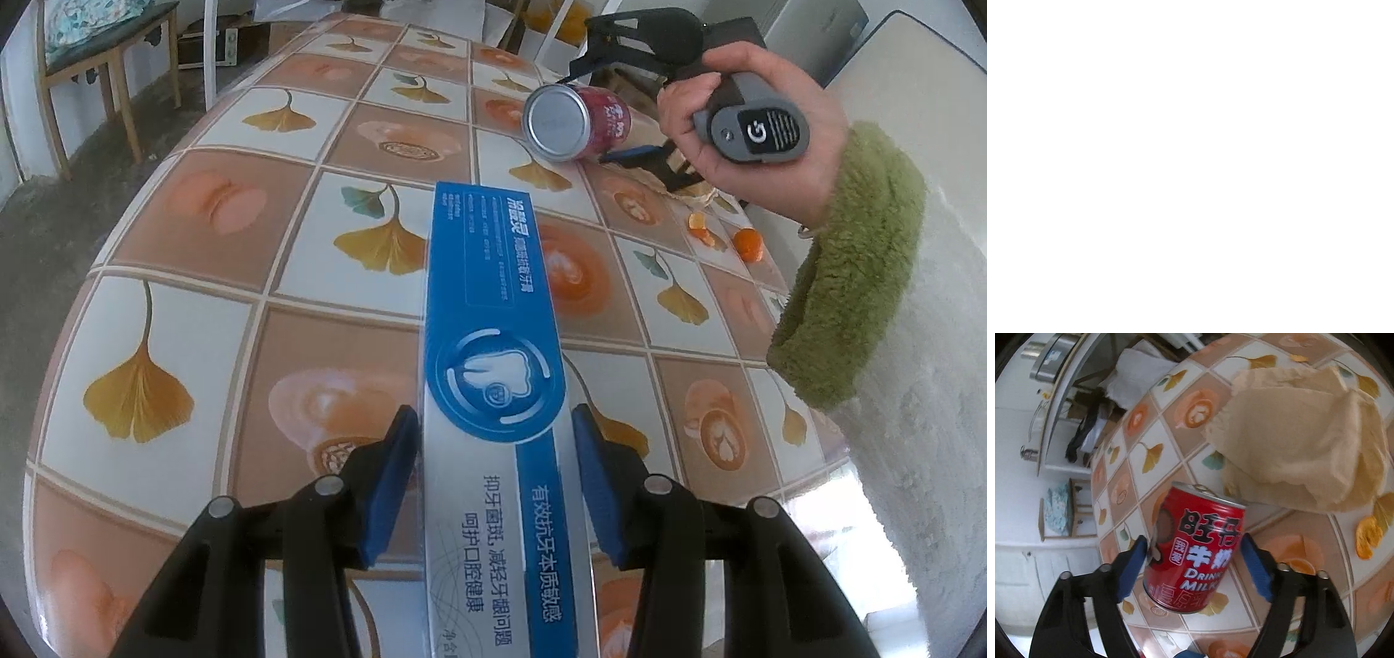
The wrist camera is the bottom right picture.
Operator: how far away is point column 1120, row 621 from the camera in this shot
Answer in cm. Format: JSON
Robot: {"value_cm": 4.2}
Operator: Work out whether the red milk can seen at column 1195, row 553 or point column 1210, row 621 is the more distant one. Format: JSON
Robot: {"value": "point column 1210, row 621"}
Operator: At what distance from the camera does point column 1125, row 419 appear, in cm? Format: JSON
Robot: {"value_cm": 27.7}
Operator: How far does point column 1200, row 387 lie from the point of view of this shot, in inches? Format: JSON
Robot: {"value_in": 6.5}
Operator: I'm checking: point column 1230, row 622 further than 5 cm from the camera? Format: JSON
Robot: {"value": true}
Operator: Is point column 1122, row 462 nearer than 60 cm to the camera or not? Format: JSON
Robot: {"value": true}
